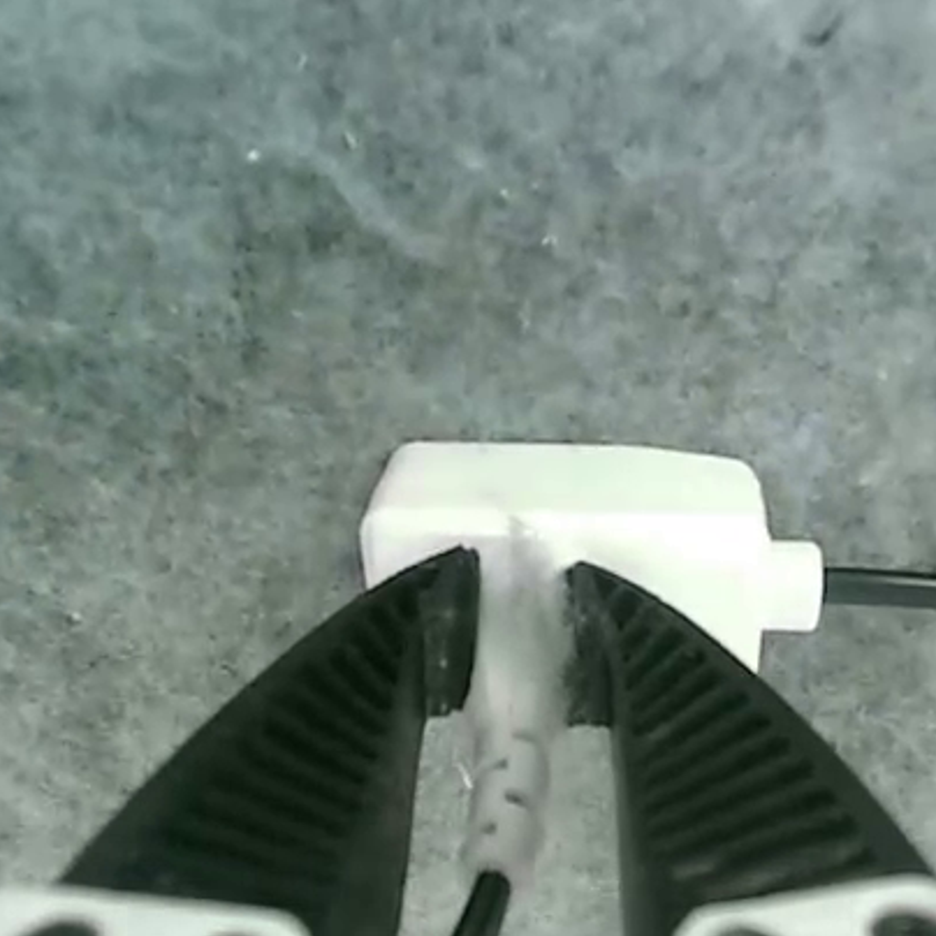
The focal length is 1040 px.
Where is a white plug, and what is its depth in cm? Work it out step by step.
Position in the image: (673, 522)
Opposite edges: (379, 487), (821, 580)
Size in the image = sqrt((821 - 379)**2 + (580 - 487)**2) = 452 px
Physical size ~ 5.5 cm
Depth = focal length * physical size / size in the image = 1040 * 5.5 / 452 = 12.7 cm
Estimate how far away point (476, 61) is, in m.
0.102
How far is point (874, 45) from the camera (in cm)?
9.8
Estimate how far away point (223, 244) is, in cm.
11.4
